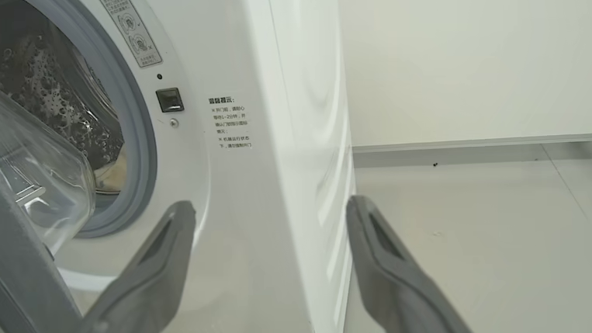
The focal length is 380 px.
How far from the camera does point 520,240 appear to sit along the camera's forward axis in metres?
0.782

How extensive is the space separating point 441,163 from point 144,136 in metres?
0.863

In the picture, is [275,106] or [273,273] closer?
[275,106]

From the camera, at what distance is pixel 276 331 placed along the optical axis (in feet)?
1.505

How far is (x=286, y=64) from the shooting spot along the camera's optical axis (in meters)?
0.347

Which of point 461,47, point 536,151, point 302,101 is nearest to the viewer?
point 302,101

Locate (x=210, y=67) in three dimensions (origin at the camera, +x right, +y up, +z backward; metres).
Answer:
(-0.067, 0.078, -0.294)

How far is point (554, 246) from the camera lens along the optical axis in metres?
0.757

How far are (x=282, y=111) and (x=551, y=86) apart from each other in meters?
0.779

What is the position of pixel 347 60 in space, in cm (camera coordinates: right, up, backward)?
(11.5, 23.9, -87.1)

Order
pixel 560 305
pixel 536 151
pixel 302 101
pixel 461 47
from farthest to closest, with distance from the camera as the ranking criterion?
pixel 536 151
pixel 461 47
pixel 560 305
pixel 302 101

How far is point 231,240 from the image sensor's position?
1.285 feet

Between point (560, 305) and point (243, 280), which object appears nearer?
point (243, 280)

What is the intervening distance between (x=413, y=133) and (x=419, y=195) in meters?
0.151

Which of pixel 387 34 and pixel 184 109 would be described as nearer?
pixel 184 109

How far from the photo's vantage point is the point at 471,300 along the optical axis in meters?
0.681

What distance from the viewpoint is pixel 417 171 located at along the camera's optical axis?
1.026m

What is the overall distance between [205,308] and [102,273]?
15.6cm

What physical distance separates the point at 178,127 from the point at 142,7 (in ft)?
0.353

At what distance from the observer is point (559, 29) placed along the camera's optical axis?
0.791 metres

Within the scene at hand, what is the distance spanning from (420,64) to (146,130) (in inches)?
26.70

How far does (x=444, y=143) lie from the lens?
0.959m

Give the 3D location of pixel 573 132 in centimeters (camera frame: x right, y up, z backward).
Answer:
(63.8, 7.9, -90.7)
